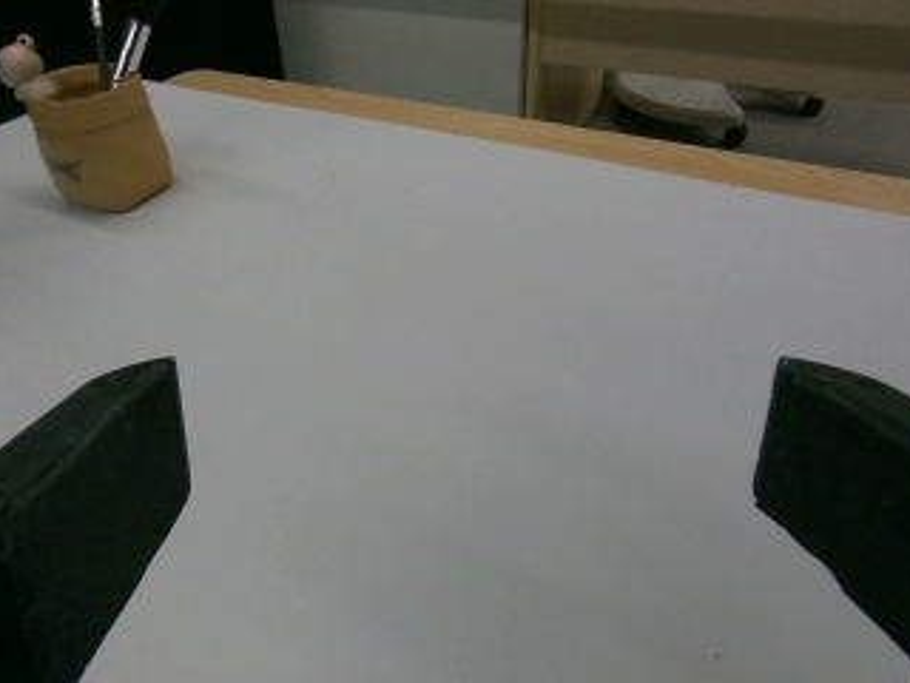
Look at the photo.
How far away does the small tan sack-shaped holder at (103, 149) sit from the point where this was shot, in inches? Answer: Around 15.5 in
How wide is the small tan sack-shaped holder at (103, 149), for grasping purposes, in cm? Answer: Around 7.7 cm
